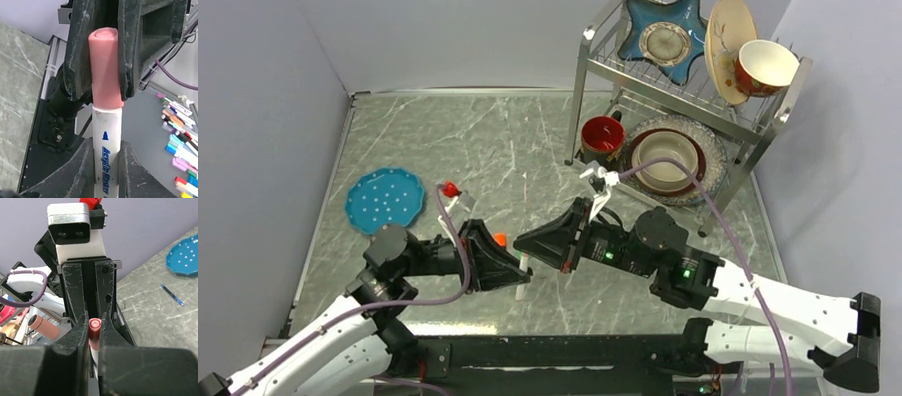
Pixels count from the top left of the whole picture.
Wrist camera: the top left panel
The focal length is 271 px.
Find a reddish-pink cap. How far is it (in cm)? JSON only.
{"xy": [105, 67], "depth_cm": 9.7}
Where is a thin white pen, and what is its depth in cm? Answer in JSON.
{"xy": [105, 148], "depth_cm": 12.3}
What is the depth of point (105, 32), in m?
0.097
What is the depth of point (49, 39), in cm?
77.3
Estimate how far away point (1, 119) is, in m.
0.481
